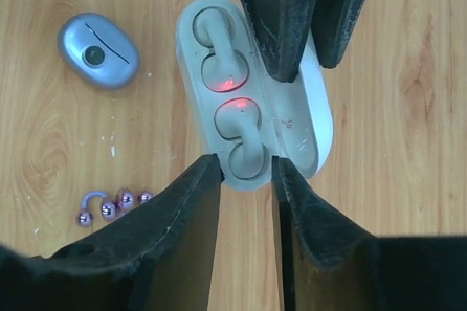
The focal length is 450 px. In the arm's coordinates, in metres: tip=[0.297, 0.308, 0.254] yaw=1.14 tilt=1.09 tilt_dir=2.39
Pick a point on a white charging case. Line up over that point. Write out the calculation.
White charging case: pixel (294, 134)
Where the gripper would land: (245, 167)
Error right in the image ~ 0.008 m
Error up in the image ~ 0.010 m
Image right, in the arm's axes = (cos(yaw), sin(yaw)) = (cos(1.14), sin(1.14)) = (0.418, 0.909)
Image up, in the arm's axes = (-sin(yaw), cos(yaw)) = (-0.909, 0.418)
Move = error right * image right + error up * image up = 0.008 * (0.418, 0.909) + 0.010 * (-0.909, 0.418) = (-0.006, 0.011) m
New position = tip + move = (0.297, 0.308) + (-0.006, 0.011) = (0.291, 0.319) m
Length of the move = sqrt((-0.006)**2 + 0.011**2) = 0.013 m
Lined up to begin with (within 0.02 m)? 0.013 < 0.02, so yes
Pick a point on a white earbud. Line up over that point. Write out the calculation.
White earbud: pixel (239, 115)
Where the gripper would land: (245, 167)
Error right in the image ~ -0.007 m
Error up in the image ~ 0.017 m
Image right, in the arm's axes = (cos(yaw), sin(yaw)) = (cos(1.14), sin(1.14)) = (0.418, 0.909)
Image up, in the arm's axes = (-sin(yaw), cos(yaw)) = (-0.909, 0.418)
Move = error right * image right + error up * image up = -0.007 * (0.418, 0.909) + 0.017 * (-0.909, 0.418) = (-0.018, 0.001) m
New position = tip + move = (0.297, 0.308) + (-0.018, 0.001) = (0.279, 0.309) m
Length of the move = sqrt((-0.018)**2 + 0.001**2) = 0.018 m
Lined up to begin with (within 0.02 m)? 0.018 < 0.02, so yes
